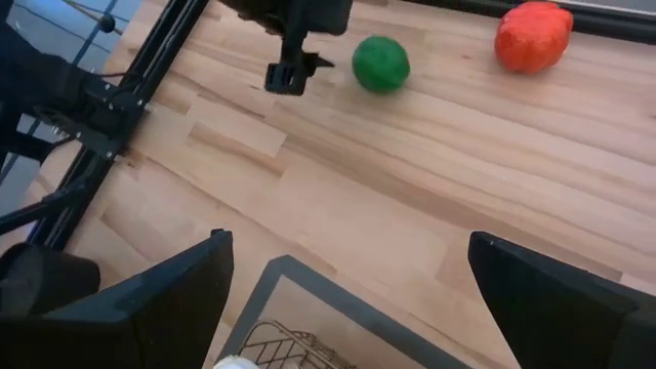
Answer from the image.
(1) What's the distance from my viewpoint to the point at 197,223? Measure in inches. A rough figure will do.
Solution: about 20 in
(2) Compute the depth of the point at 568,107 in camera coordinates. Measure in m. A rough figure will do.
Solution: about 0.38 m
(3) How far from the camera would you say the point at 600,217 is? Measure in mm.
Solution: about 341 mm
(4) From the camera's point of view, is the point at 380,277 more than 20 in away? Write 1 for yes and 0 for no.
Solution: 0
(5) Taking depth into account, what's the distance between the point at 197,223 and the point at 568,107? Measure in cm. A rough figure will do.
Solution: about 52 cm
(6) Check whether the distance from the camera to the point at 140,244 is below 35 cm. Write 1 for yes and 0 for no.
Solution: 0
